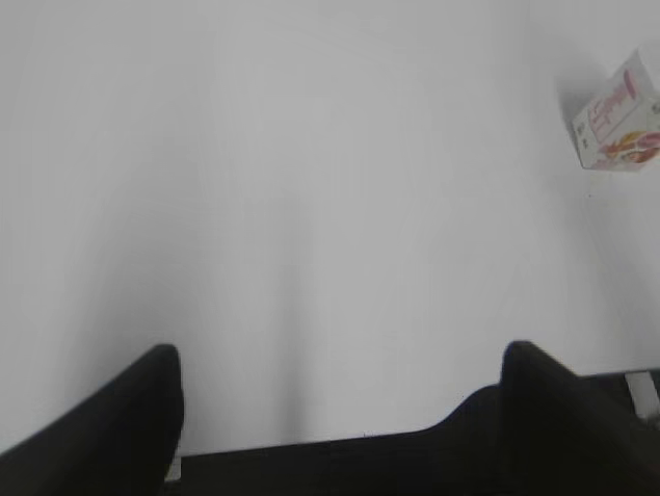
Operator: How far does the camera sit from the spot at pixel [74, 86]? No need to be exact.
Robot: It's about 408 millimeters away.
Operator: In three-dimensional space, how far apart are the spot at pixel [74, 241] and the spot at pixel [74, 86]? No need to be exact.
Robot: ~136 millimeters
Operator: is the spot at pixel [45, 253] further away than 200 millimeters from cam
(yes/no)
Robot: yes
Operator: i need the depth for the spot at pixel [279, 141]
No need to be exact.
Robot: The camera is 405 millimeters from the spot at pixel [279, 141].
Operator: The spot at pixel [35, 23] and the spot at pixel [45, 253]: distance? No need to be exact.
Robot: approx 212 millimeters
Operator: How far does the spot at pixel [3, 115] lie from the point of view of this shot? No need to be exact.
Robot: The camera is 393 millimeters from the spot at pixel [3, 115].
